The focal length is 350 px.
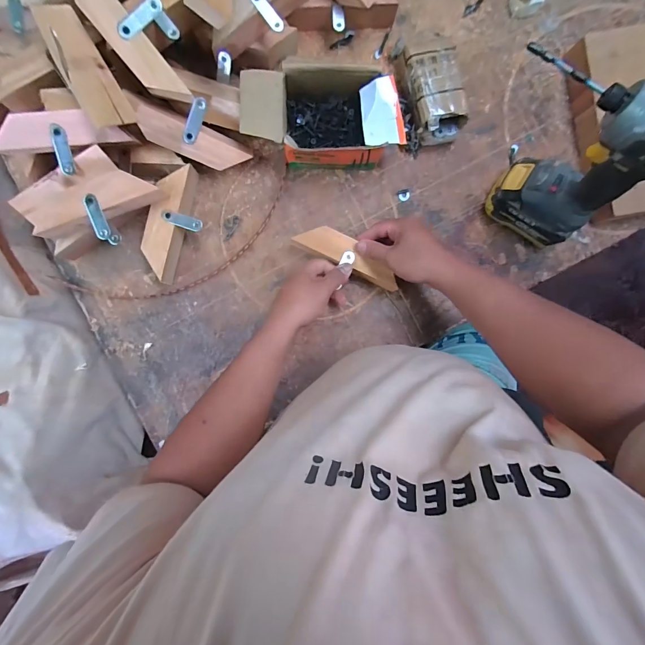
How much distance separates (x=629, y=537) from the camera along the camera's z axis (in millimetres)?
152

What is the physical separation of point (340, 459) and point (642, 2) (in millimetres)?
794

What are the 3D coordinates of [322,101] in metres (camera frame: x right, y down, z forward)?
(0.000, -0.304, 0.479)

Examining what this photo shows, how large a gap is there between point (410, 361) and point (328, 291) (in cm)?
15.2

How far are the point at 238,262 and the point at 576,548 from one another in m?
0.462

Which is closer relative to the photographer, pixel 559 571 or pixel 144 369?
pixel 559 571

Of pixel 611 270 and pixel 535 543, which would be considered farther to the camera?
pixel 611 270

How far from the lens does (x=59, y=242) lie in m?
0.458

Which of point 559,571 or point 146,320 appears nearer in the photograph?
point 559,571

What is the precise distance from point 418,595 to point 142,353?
0.462 m

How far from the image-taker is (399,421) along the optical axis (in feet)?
0.822

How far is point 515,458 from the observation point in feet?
0.651

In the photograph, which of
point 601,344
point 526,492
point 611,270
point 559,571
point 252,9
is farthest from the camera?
point 611,270

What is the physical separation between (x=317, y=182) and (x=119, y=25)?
274 millimetres

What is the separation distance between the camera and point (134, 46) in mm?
380

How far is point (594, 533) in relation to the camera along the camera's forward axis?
0.506 ft

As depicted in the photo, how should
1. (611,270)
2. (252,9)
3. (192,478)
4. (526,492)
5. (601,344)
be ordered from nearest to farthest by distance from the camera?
(526,492), (601,344), (192,478), (252,9), (611,270)

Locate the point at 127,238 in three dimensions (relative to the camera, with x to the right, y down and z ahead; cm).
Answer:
(-27.6, -12.0, 49.4)

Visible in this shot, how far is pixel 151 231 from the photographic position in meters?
0.464

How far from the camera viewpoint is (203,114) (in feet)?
1.434

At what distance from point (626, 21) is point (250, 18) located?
0.557 metres

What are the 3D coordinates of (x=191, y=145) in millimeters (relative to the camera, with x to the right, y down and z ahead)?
(-170, -230, 453)

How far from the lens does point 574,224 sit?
0.450 meters
